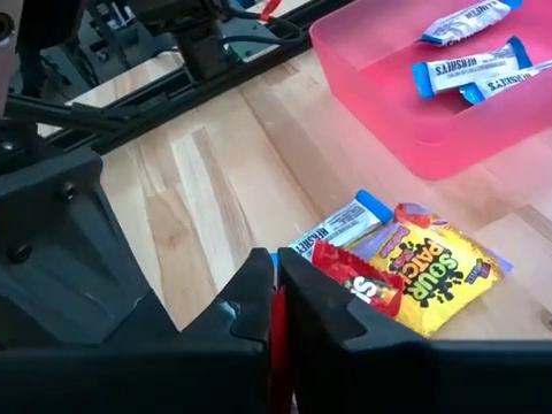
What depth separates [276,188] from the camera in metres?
0.331

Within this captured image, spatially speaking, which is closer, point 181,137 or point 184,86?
point 181,137

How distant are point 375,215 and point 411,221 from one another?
0.028 meters

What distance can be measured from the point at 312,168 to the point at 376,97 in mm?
83

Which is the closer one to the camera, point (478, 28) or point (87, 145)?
point (478, 28)

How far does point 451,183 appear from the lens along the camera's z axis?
0.944 feet

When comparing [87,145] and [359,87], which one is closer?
[359,87]

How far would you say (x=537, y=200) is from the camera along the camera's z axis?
26.2 centimetres

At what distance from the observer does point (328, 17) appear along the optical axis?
348 mm

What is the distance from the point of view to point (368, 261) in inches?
9.77

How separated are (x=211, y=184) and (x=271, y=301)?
29.3 centimetres

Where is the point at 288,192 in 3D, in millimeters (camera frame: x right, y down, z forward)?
(10, -13, 325)

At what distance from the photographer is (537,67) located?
315 millimetres

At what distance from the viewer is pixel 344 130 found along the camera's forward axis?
353 millimetres

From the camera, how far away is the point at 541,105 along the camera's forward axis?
268 mm

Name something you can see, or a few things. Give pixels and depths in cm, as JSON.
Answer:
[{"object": "Sour Patch packet", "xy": [435, 273], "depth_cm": 23.2}]

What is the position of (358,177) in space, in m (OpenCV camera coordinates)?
(0.067, -0.024, 0.314)

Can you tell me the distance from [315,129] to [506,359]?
0.340m
